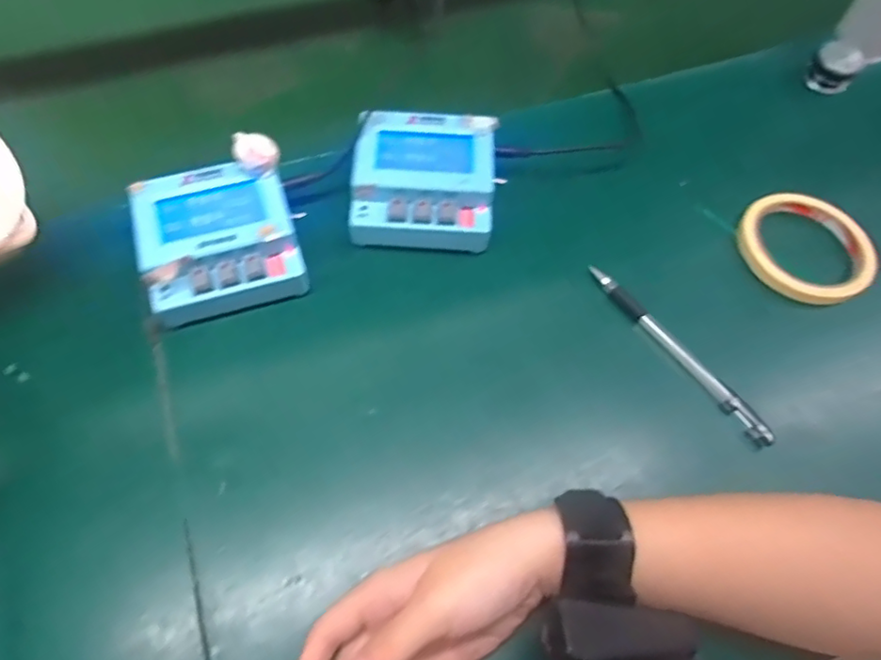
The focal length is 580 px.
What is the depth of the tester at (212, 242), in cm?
41.6
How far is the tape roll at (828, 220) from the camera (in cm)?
43.6
